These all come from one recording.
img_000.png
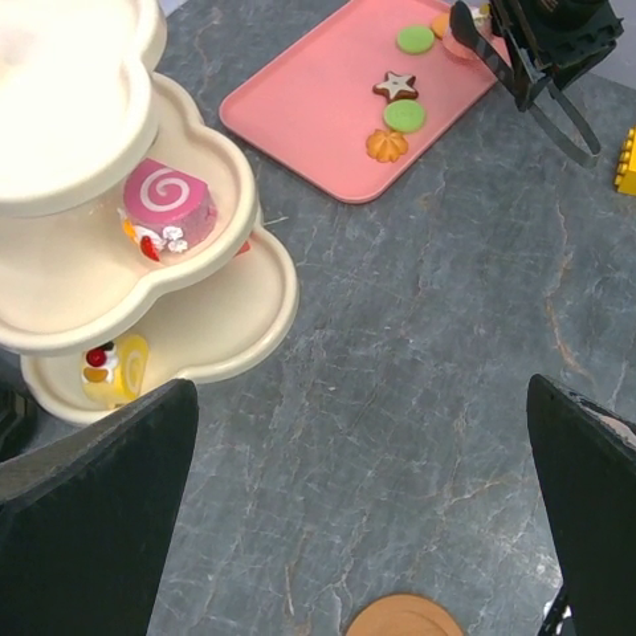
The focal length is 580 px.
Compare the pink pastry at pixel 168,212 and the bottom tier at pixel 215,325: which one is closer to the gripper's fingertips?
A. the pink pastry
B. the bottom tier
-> A. the pink pastry
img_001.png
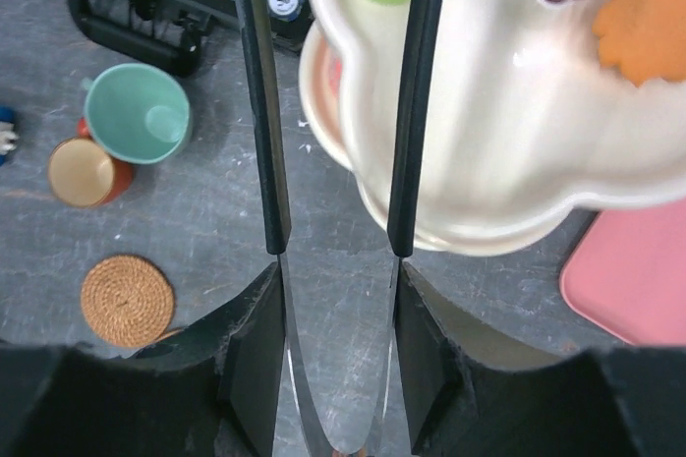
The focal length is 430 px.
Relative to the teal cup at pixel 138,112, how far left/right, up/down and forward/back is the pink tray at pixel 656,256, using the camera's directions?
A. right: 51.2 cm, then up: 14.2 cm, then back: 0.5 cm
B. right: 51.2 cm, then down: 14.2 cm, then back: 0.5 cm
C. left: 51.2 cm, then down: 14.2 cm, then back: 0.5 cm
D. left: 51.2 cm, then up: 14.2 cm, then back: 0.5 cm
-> B. right: 51.2 cm, then down: 14.2 cm, then back: 0.5 cm
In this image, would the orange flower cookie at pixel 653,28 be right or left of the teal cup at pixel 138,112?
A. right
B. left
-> A. right
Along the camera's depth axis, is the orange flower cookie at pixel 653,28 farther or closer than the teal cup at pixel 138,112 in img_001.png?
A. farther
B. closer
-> B. closer
